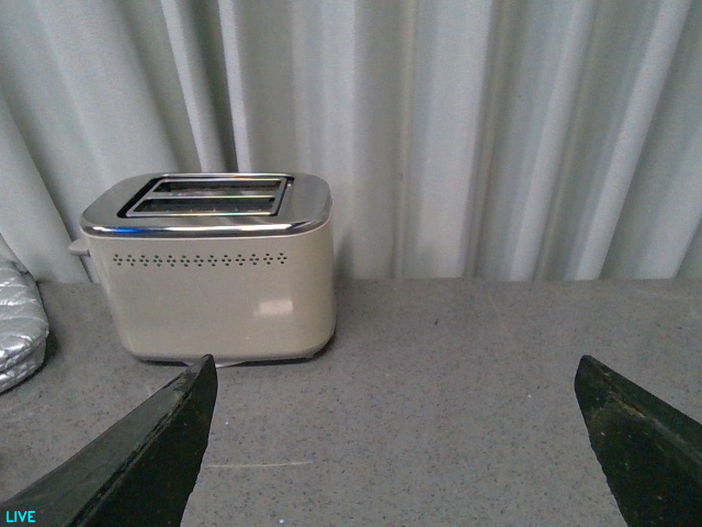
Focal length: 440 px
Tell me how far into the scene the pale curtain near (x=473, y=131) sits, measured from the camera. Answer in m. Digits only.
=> 0.552
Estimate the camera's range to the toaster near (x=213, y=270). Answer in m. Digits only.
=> 0.429
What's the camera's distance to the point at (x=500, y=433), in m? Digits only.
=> 0.423
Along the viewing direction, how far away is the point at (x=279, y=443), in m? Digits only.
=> 0.414
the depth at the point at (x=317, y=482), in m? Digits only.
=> 0.379
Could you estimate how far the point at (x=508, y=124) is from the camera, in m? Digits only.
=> 0.597
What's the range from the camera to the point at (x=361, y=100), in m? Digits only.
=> 0.548
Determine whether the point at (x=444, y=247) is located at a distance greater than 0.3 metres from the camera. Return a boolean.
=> True
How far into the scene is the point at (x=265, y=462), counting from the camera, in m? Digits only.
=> 0.397
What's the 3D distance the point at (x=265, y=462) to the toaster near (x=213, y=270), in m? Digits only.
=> 0.187
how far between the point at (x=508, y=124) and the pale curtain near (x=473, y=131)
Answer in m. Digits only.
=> 0.080
